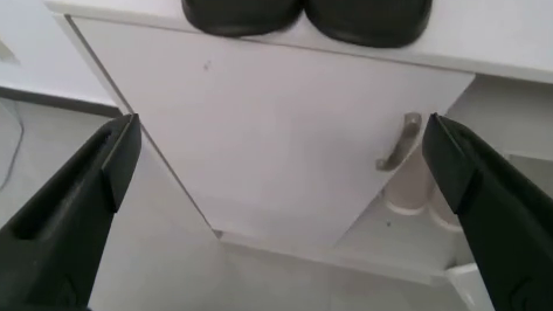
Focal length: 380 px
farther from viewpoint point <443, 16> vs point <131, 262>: point <131, 262>
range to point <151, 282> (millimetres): 783
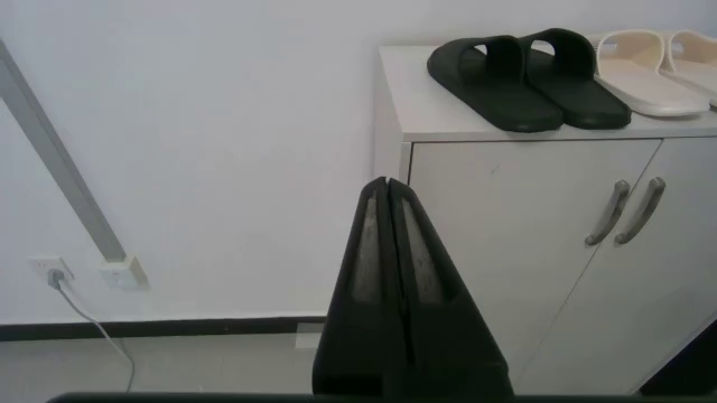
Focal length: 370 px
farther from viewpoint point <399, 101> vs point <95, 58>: point <95, 58>
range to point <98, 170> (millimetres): 561
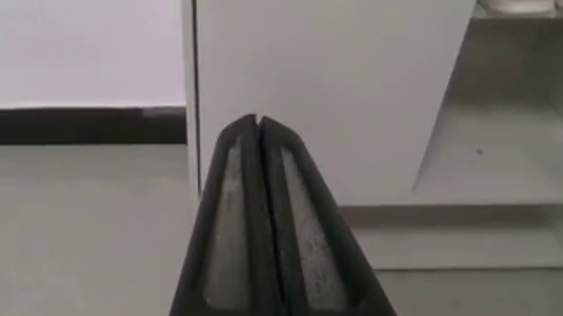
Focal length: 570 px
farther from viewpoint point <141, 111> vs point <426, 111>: point <141, 111>
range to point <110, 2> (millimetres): 633
